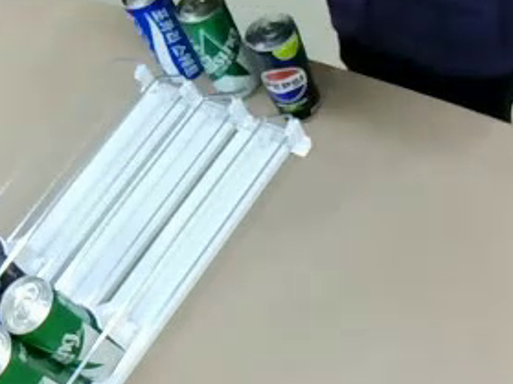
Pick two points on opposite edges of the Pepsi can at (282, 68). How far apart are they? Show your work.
True size ~ 5.1 cm
Edge pixels: (261, 77), (308, 57)
Apparent size = sqrt((308 - 261)**2 + (77 - 57)**2) = 51 px
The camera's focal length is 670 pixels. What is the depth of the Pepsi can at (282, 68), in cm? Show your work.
Depth = focal length * true size / apparent size = 670 * 5.1 / 51 = 67.0 cm
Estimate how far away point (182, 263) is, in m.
0.652
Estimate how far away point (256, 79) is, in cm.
72.2
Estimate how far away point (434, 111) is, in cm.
64.4
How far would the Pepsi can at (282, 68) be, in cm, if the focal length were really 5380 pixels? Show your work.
Depth = focal length * true size / apparent size = 5380 * 5.1 / 51 = 538.0 cm
